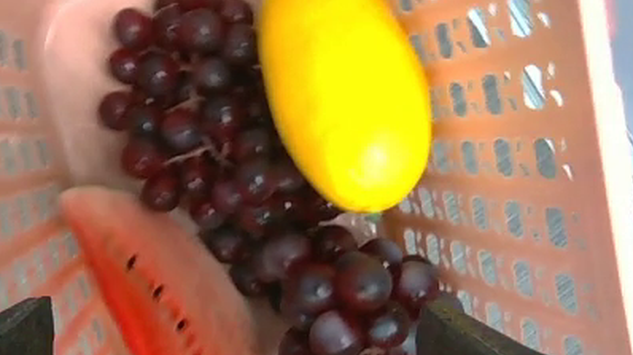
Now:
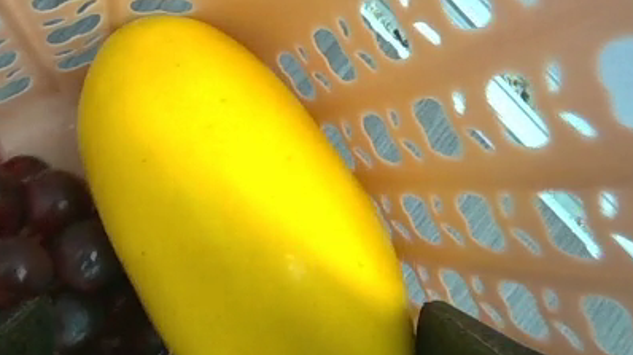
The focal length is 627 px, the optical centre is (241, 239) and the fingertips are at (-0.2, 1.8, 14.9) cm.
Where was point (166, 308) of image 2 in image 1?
[277, 86]
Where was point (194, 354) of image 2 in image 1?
[283, 114]
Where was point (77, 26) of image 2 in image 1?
out of view
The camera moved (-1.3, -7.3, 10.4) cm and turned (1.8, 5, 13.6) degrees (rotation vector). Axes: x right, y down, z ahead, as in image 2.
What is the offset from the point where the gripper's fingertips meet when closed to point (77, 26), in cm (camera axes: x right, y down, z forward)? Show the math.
Same point in image 1: out of view, so can't triangulate
Depth by eye ≈ 14.7 cm
Right of the camera = (x − centre x) × depth / focal length = (77 − 241) × 14.7 / 627 = -3.8 cm
Down from the camera = (y − centre y) × depth / focal length = (26 − 239) × 14.7 / 627 = -5.0 cm
From the fingertips = (right, down, depth) − fingertips = (-3.8, -5.0, 14.7) − (-0.2, 1.8, 14.9) = (-3.6, -6.8, -0.2) cm
Is that point where the fingertips would close? no
